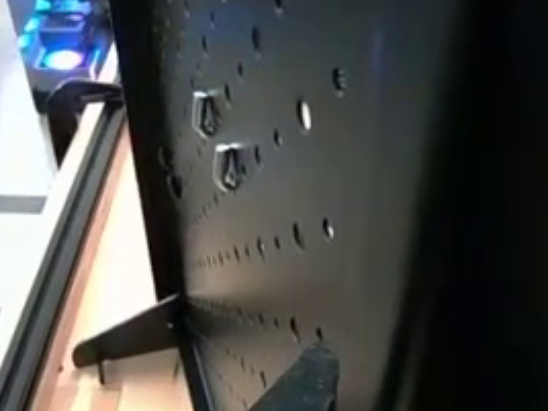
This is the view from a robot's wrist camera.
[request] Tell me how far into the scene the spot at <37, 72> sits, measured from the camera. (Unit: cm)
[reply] That's 209.6cm.
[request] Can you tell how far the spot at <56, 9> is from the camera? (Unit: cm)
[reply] The spot at <56, 9> sits about 201.9cm away.
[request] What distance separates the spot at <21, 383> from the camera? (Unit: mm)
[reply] It's roughly 414mm from the lens.
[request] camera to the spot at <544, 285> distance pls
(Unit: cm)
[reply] It's roughly 5.0cm from the lens.
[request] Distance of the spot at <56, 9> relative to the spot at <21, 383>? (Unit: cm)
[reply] Somewhere around 180.2cm.
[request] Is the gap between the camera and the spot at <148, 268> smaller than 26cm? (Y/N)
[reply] N
